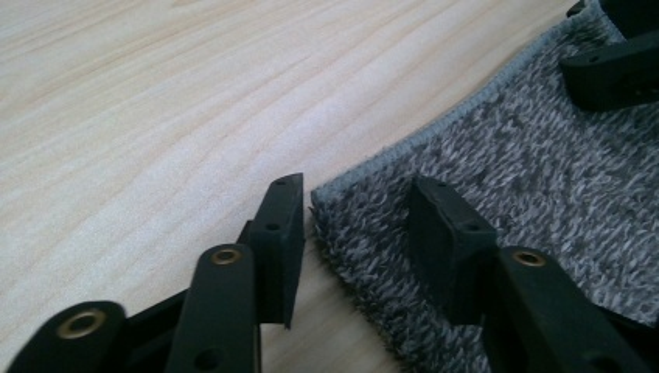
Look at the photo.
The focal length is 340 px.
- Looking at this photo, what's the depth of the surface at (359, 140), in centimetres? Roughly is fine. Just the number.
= 13
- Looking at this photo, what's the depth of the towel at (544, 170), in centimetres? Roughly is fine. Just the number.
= 11
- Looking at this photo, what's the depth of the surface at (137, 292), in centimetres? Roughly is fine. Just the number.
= 10
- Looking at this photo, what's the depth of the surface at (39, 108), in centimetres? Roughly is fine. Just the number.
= 12
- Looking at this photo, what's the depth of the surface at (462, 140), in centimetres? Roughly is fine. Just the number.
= 11
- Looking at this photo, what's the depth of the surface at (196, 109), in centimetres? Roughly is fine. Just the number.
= 13
